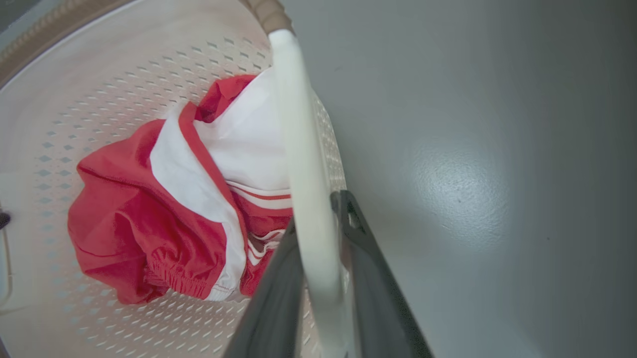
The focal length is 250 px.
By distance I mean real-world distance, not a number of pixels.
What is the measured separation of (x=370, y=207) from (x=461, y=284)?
0.306 feet

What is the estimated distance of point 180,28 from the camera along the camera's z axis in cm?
13.7

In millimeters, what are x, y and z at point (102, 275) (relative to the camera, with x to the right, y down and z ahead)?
(-187, 86, 201)

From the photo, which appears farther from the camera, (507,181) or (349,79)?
(349,79)

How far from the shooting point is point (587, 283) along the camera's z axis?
0.536 feet

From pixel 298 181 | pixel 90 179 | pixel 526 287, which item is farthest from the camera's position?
pixel 90 179

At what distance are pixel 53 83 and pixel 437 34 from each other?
0.287 metres

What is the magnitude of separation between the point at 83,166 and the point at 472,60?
0.340m

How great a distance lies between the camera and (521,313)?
0.177 metres

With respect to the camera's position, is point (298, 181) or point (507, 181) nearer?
point (298, 181)

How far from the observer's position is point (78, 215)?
0.663 feet

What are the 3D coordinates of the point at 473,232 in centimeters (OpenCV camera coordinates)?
(12.0, 4.4, 18.8)

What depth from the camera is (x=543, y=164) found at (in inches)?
6.80

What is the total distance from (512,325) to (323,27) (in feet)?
0.964

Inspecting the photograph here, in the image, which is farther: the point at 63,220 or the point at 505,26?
the point at 63,220

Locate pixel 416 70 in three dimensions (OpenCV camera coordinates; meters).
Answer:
(0.080, -0.087, 0.199)

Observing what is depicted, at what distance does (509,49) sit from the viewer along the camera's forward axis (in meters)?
0.178

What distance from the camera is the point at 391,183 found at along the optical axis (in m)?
0.205

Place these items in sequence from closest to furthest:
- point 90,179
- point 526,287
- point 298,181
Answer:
point 298,181
point 526,287
point 90,179

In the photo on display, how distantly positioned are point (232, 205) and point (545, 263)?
23.9 centimetres

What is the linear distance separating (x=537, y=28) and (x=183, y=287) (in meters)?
0.338

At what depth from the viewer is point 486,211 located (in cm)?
18.5

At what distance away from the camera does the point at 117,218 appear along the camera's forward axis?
188 millimetres
